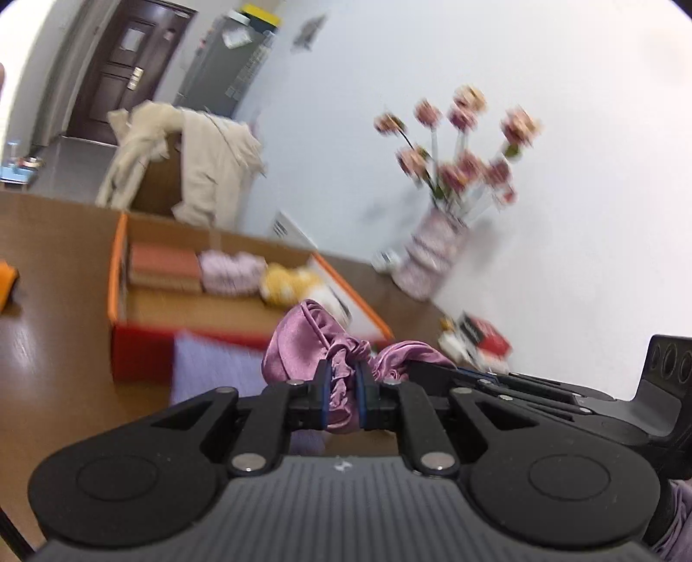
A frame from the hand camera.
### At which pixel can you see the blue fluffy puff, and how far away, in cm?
I can't answer that: there isn't a blue fluffy puff in the photo.

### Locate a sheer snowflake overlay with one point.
I don't see a sheer snowflake overlay.

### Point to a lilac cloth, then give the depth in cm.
(212, 368), 21.6 centimetres

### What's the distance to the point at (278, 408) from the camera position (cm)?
8.2 centimetres

